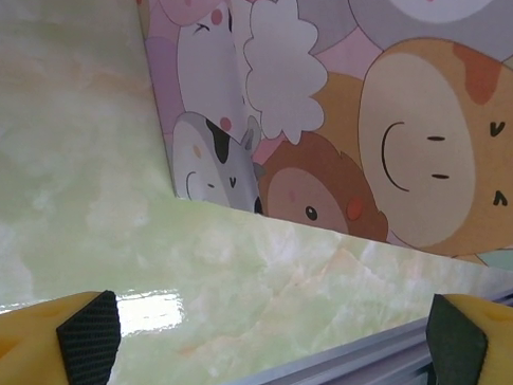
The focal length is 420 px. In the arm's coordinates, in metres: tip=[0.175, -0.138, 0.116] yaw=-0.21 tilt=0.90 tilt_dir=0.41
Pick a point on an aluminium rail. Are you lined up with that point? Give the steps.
Aluminium rail: pixel (352, 369)
Spot straight below the gripper: (85, 220)
Gap right in the image ≈ 0.214 m
Gap up in the image ≈ -0.149 m
Image right, in the arm's axes = (cos(yaw), sin(yaw)) = (cos(-0.21), sin(-0.21)) = (0.978, -0.208)
Image up, in the arm's axes = (-sin(yaw), cos(yaw)) = (0.208, 0.978)
Move = gap right · image right + gap up · image up = 0.214 · (0.978, -0.208) + (-0.149) · (0.208, 0.978) = (0.178, -0.190) m
New position = tip + move = (0.175, -0.138) + (0.178, -0.190) = (0.353, -0.328) m
Distance to move = √(0.178² + (-0.190)²) = 0.260 m
Lined up (within 0.02 m)? 0.260 ≥ 0.02, so no
